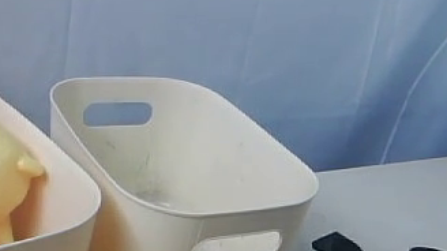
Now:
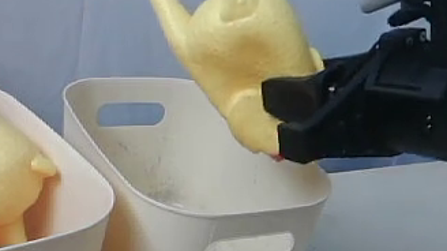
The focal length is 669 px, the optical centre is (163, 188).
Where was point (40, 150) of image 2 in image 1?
[26, 150]
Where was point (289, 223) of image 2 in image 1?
[276, 221]
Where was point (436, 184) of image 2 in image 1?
[422, 182]
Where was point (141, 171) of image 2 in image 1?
[128, 170]
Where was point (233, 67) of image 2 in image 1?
moved
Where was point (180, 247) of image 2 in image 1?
[168, 246]
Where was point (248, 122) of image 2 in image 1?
moved
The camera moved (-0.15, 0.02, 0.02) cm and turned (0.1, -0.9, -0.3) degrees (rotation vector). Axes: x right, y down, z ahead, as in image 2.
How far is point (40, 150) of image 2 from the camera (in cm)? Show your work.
Same point in image 1: (26, 150)
Lens distortion: small
With the camera's turn undone = (26, 150) rotated by (-0.1, 0.9, 0.3) degrees = (37, 151)
Disparity in x = 37 - 40 = -3 px, too small to triangulate
Depth ~ 53.1 cm
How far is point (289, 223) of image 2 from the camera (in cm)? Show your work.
Same point in image 1: (276, 221)
Lens distortion: small
With the camera's turn undone = (276, 221) rotated by (-0.1, 0.9, 0.3) degrees = (287, 223)
Disparity in x = 287 - 289 = -2 px, too small to triangulate
Depth ~ 50.1 cm
